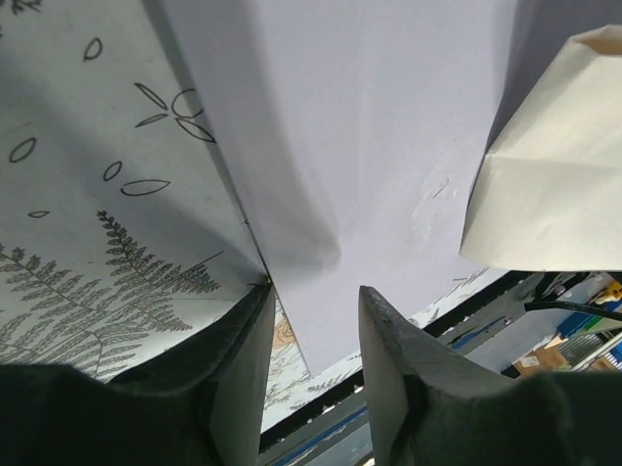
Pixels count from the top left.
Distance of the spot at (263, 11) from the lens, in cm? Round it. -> 8 centimeters
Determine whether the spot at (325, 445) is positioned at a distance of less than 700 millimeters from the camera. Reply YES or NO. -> YES
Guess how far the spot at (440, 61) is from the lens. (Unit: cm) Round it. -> 11 centimeters
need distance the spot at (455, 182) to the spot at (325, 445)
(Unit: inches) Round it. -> 12 inches
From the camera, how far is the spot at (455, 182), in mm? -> 168 millimeters
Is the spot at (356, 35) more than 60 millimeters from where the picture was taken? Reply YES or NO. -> YES
